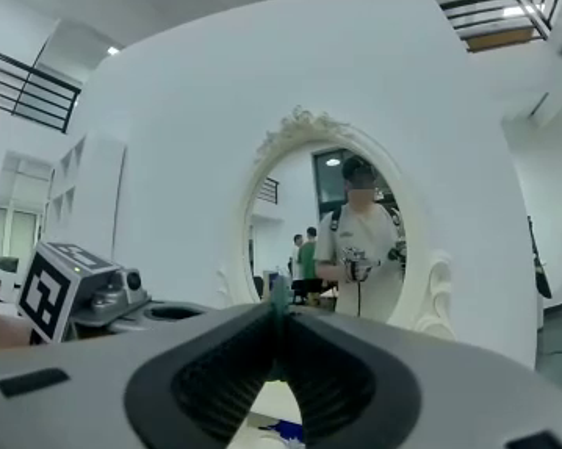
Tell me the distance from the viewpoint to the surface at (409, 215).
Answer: Approx. 478 mm
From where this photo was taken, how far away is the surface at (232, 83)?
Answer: Approx. 832 mm
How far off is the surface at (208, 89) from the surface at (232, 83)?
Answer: Approx. 146 mm
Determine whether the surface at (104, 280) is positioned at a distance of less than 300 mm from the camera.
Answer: Yep
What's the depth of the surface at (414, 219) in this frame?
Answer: Approx. 471 mm
